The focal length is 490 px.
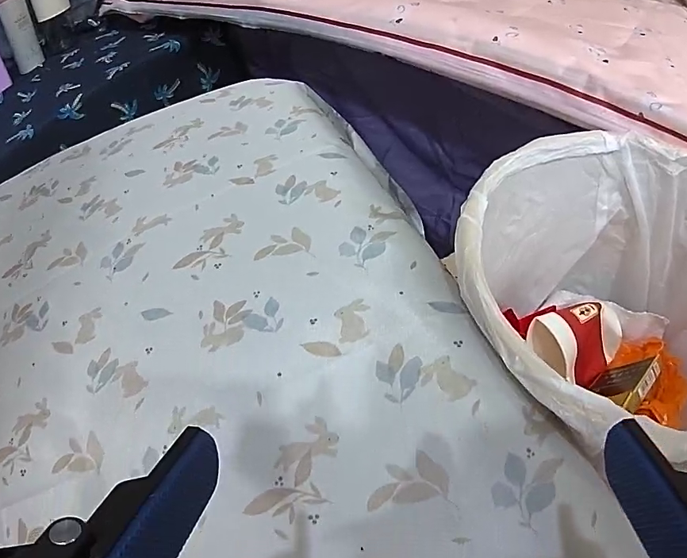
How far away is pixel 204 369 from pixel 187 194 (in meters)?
0.147

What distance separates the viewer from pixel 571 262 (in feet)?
1.234

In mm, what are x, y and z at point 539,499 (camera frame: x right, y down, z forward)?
(75, 88, 168)

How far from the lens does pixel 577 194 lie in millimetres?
333

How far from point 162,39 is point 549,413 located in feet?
2.556

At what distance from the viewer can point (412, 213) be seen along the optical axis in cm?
63.6

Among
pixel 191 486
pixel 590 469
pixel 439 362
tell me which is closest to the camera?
pixel 191 486

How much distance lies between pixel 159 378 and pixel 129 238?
0.119 m

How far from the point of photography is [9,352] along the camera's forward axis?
25.9 cm

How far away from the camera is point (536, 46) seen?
1.147ft

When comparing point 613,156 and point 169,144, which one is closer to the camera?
point 613,156

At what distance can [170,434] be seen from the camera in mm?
212

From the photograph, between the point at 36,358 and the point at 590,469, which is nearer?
the point at 590,469

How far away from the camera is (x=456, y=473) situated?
0.182m

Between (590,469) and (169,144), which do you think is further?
(169,144)

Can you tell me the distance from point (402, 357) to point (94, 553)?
170mm

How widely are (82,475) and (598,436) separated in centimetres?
23.5

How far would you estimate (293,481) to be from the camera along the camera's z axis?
0.191m

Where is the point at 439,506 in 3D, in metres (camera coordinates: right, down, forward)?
(0.036, 0.090, 0.175)

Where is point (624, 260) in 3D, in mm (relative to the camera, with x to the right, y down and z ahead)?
(238, -16, 366)

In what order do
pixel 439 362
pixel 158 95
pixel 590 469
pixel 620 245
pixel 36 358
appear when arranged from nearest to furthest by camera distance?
1. pixel 590 469
2. pixel 439 362
3. pixel 36 358
4. pixel 620 245
5. pixel 158 95

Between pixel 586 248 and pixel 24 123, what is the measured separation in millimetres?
733

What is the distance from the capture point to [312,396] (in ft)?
0.708
